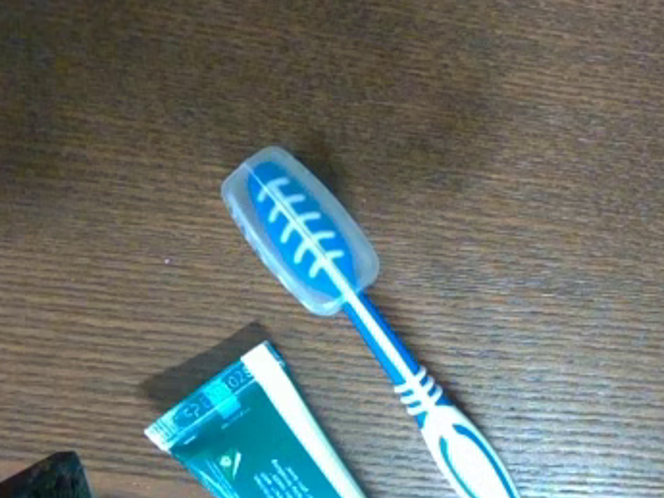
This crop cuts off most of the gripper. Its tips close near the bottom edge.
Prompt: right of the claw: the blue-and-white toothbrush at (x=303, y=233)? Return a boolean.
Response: False

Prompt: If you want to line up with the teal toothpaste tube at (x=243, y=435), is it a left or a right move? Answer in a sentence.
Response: Measured against the claw, the teal toothpaste tube at (x=243, y=435) lies left.

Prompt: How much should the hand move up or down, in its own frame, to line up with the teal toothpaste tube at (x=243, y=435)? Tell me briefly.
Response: The gripper should go 0.027 m down.

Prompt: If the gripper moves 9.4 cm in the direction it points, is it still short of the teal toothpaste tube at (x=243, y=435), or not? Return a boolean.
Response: False

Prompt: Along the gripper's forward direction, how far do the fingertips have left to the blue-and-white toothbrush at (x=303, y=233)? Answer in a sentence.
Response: Counting only the direction the gripper points, the blue-and-white toothbrush at (x=303, y=233) is ahead of the jaw tips by 0.047 m.

